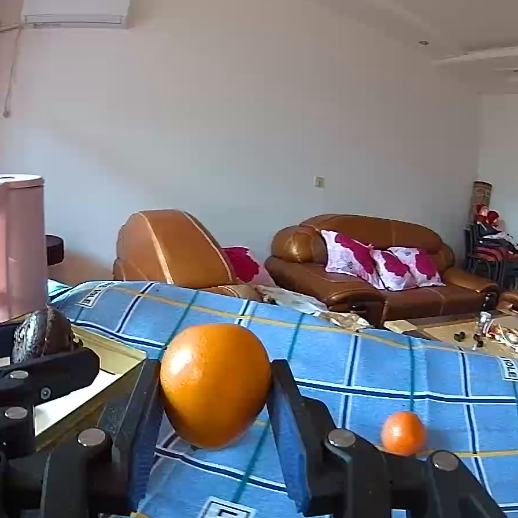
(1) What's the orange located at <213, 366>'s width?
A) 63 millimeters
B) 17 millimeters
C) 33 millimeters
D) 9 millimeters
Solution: C
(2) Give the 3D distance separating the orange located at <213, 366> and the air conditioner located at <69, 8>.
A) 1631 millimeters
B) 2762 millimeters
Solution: B
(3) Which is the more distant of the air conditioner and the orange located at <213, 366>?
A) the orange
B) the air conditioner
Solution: B
